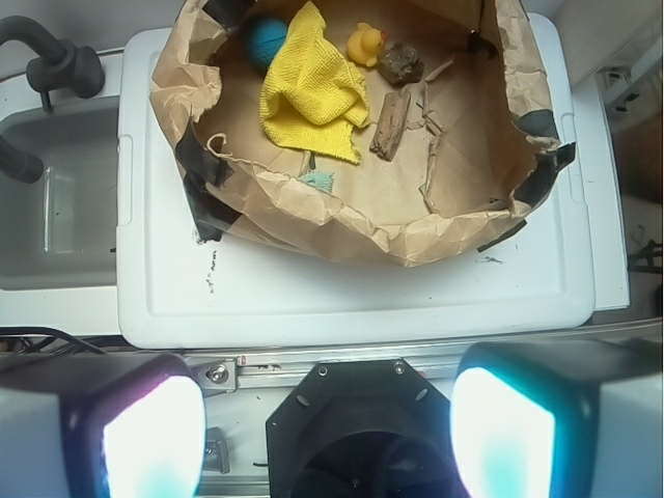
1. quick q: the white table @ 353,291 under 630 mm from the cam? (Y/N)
Y
